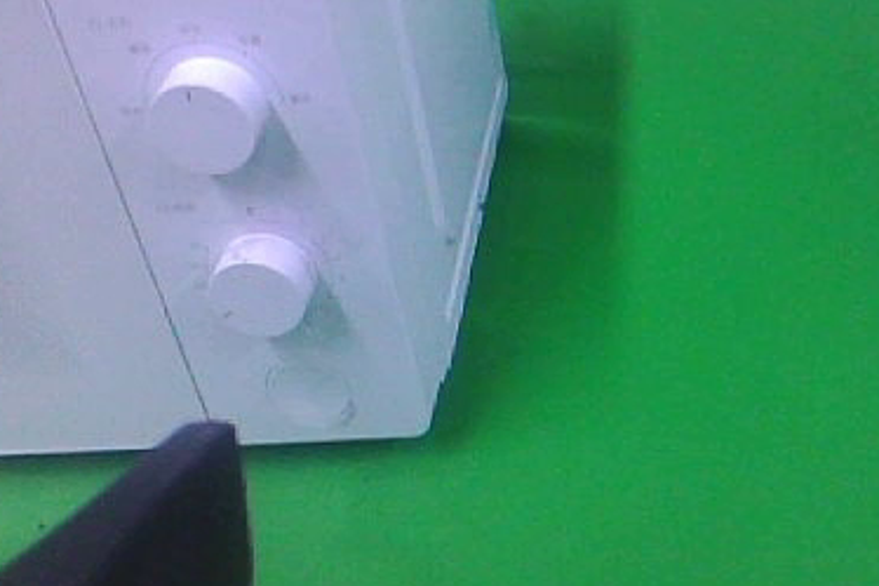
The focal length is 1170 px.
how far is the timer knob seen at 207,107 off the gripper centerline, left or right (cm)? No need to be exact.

Left by 9 cm.

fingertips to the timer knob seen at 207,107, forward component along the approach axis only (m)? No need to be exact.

0.20 m.

